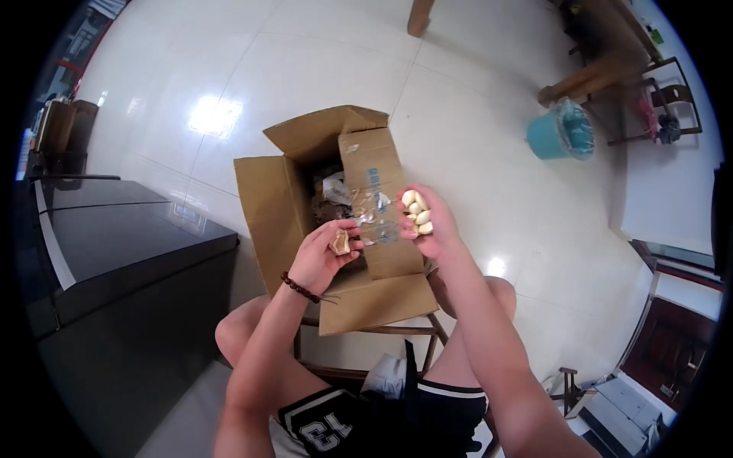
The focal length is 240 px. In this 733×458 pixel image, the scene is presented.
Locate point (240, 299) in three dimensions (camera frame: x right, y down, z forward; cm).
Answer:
(-60.1, 34.3, 91.0)

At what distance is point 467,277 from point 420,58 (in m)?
0.92

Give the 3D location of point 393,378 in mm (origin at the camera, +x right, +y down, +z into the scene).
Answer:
(50, 355, 455)

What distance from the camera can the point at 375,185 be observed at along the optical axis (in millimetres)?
543

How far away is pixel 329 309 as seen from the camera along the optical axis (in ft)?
1.66

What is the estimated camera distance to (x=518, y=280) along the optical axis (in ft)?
3.10

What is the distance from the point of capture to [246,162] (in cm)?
45.6

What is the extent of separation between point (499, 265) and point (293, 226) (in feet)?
2.89

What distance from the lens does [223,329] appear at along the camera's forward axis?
0.33m

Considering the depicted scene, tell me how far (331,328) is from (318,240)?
228mm

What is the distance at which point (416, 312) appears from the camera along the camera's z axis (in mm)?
464

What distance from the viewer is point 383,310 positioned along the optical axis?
0.48 meters

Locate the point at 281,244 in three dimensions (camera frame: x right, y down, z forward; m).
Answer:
(-0.209, 0.047, 0.510)

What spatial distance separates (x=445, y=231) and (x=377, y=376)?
371 mm

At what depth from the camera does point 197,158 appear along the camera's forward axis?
833 mm

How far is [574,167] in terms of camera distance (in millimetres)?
685

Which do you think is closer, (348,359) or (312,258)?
(312,258)

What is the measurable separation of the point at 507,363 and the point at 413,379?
0.28 meters

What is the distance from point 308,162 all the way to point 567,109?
3.267ft
